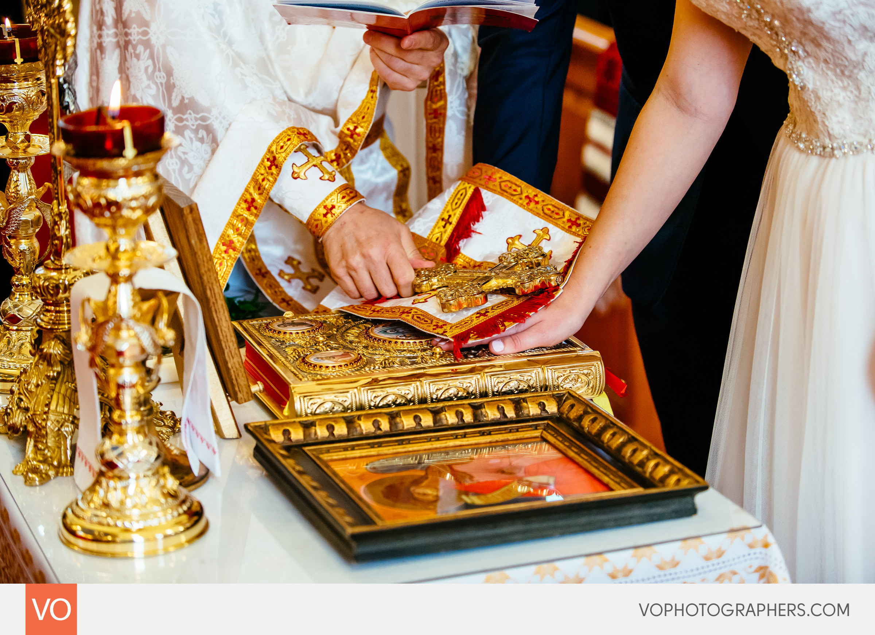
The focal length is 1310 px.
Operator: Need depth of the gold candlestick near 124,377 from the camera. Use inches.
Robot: Estimated at 37.5 inches.
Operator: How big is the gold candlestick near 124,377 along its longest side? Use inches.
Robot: 11.4 inches, roughly.
